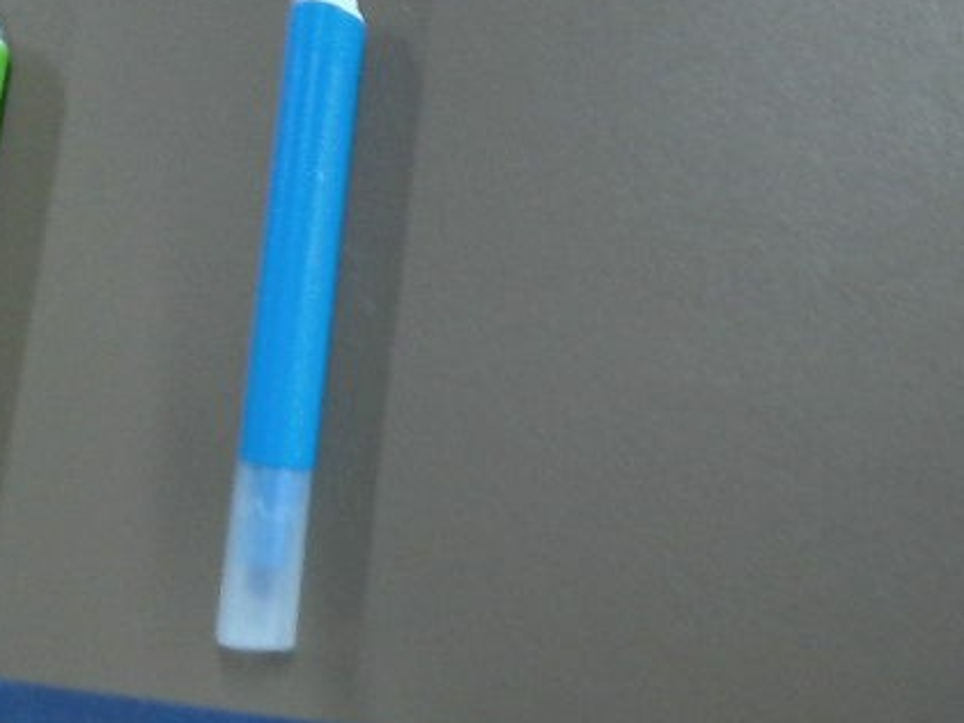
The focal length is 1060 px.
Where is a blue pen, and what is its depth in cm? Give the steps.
Pixel: (260, 574)
Edges: (255, 312), (332, 321)
Span in the image = √((332 - 255)² + (321 - 312)²) = 78 px
True span ≈ 1.5 cm
Depth = focal length · true span / span in the image = 1060 · 1.5 / 78 = 20.4 cm
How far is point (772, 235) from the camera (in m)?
0.22
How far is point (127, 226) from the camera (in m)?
0.23
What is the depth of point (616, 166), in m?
0.22
